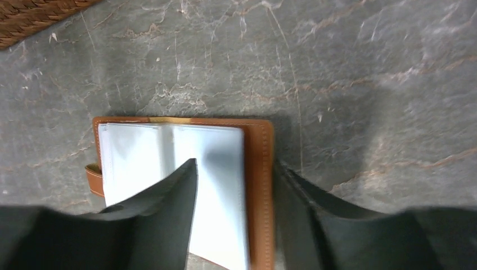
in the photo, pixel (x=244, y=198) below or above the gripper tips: below
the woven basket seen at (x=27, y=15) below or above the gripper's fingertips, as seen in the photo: above
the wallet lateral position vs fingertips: right 1.3 cm
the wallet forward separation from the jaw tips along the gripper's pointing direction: 1.1 cm
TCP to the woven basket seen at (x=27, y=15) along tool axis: 11.8 cm
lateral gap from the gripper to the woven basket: left 16.8 cm
